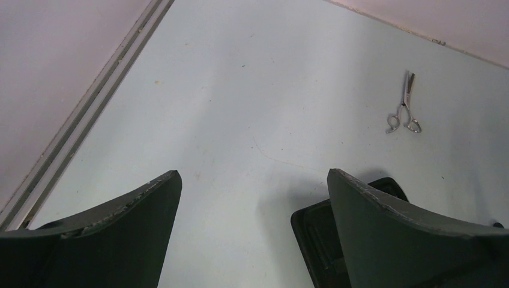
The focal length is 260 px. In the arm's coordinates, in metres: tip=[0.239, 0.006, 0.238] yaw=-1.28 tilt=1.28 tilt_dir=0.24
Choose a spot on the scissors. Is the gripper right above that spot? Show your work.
Scissors: pixel (412, 125)
Spot straight below the gripper: (229, 222)
Offset right in the picture ≈ 0.335 m
Offset up in the picture ≈ 0.180 m
Picture right, in the arm's axes = (cos(yaw), sin(yaw)) = (cos(-1.28), sin(-1.28)) = (0.287, -0.958)
Picture up, in the arm's axes = (-sin(yaw), cos(yaw)) = (0.958, 0.287)
Move = offset right × picture right + offset up × picture up = 0.335 × (0.287, -0.958) + 0.180 × (0.958, 0.287) = (0.269, -0.269) m
Goal = tip + move = (0.239, 0.006) + (0.269, -0.269) = (0.508, -0.263) m
Distance to move = √(0.269² + (-0.269)²) = 0.380 m
Lined up (within 0.02 m)? 0.380 ≥ 0.02, so no
